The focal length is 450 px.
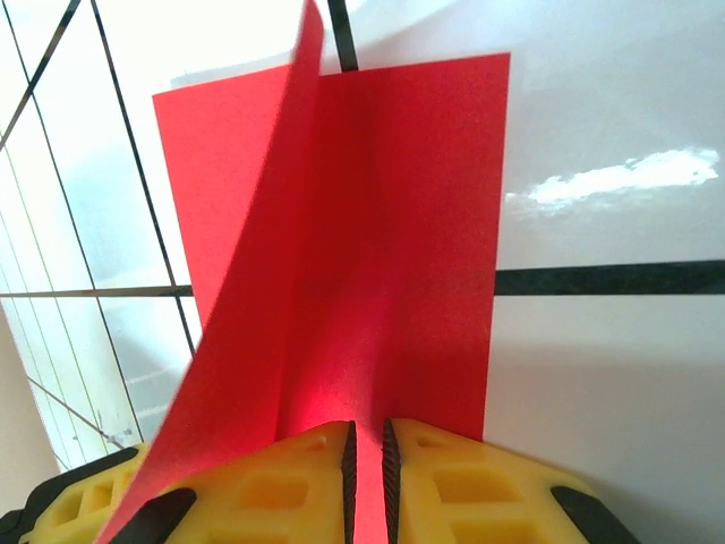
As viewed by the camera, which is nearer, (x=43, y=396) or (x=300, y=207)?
(x=300, y=207)

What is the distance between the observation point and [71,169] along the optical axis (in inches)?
7.79

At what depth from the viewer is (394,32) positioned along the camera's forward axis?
0.068 m

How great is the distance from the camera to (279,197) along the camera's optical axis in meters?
0.087

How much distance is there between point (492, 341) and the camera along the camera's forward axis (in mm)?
71

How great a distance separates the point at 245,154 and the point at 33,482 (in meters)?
0.641

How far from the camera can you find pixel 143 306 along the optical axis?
7.09 inches

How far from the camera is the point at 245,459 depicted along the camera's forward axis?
0.072 metres

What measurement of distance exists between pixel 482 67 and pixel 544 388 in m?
0.047

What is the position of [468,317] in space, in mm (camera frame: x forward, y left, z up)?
(74, -18, -7)

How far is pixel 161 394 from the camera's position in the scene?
194 millimetres

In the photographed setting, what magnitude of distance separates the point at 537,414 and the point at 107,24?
0.521 ft

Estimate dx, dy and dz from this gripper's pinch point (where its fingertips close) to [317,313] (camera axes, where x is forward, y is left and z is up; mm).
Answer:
(6, 12, 26)

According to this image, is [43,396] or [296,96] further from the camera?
[43,396]

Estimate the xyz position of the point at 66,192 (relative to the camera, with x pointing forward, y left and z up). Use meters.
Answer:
(0.213, 0.142, 0.041)

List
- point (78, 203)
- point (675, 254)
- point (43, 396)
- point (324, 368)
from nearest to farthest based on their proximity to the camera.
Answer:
point (675, 254) < point (324, 368) < point (78, 203) < point (43, 396)

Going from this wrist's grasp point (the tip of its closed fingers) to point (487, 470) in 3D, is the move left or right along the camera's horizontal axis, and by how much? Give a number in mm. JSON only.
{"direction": "right", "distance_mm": 17}

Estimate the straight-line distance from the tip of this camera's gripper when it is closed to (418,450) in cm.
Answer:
2.1

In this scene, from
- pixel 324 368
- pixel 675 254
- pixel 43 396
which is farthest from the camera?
pixel 43 396

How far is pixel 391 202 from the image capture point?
0.078m

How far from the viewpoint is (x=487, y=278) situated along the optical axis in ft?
0.227

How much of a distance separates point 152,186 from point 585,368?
135 millimetres

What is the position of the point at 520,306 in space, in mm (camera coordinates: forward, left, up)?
(66, -24, -4)

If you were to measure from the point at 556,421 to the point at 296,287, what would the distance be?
0.194 feet

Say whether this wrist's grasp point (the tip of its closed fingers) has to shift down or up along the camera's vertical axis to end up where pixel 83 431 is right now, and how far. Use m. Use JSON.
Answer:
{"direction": "down", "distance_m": 0.091}

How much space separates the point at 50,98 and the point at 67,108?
0.81 inches

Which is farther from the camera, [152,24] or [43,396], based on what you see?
[43,396]
